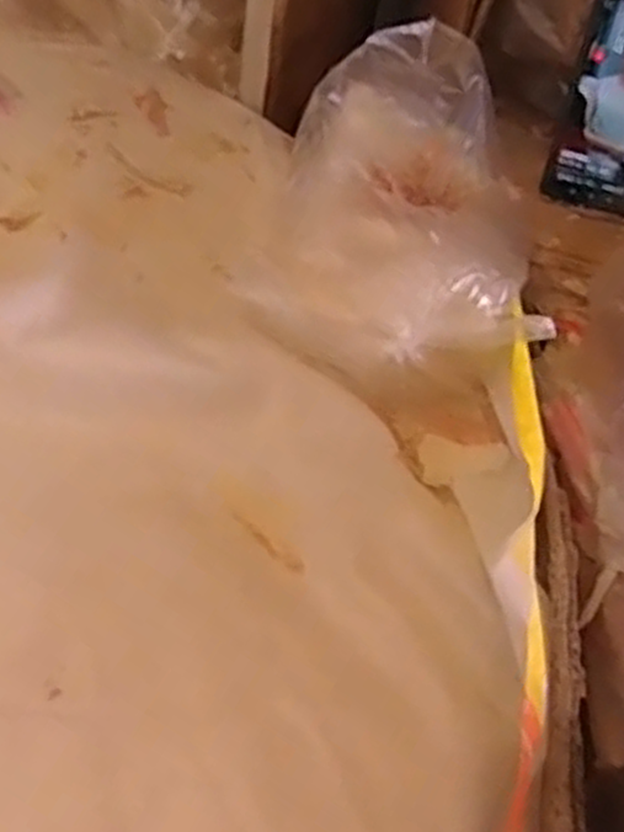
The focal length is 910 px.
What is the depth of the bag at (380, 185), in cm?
60.8
